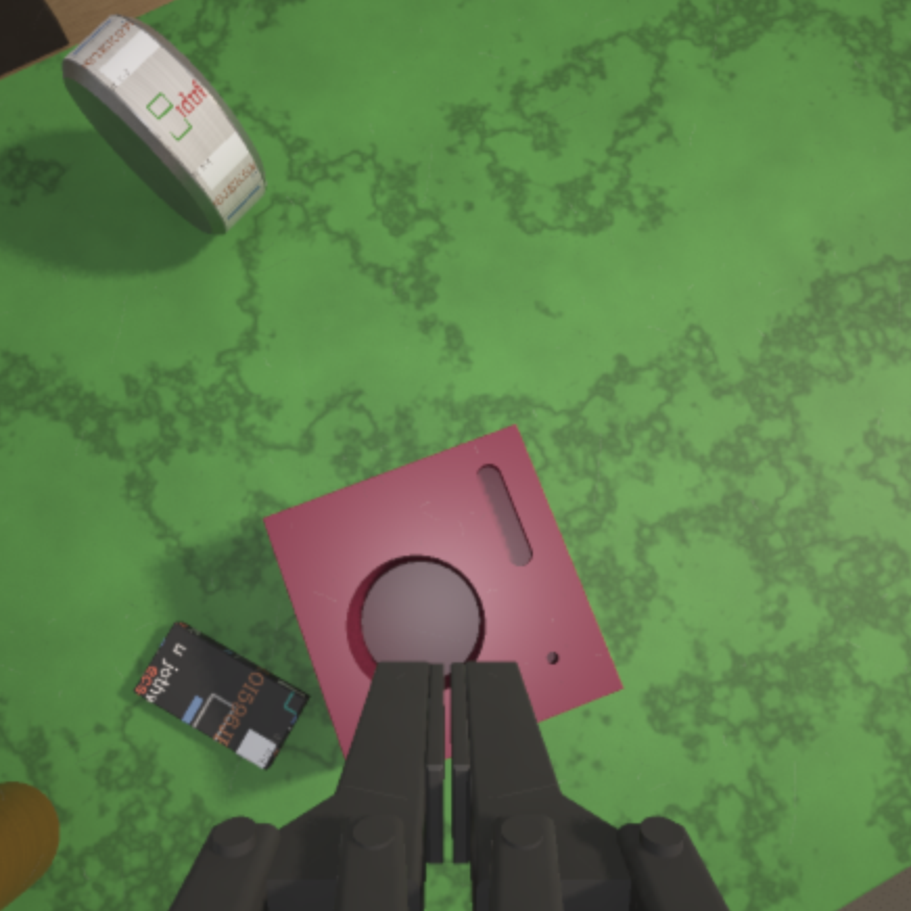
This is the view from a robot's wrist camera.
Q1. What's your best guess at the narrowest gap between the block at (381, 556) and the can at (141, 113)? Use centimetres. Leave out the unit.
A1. 13.5

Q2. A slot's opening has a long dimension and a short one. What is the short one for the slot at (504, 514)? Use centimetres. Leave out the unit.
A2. 1.0

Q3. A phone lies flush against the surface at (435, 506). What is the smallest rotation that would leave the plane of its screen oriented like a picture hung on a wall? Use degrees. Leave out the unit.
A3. 90

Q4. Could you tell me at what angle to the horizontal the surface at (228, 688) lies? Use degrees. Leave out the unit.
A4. 0

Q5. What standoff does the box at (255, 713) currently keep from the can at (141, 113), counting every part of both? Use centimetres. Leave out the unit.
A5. 17.6

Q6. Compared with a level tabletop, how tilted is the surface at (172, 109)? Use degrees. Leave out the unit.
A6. 33

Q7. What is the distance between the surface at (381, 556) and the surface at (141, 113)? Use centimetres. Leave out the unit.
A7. 19.0

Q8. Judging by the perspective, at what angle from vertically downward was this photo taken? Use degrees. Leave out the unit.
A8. 12

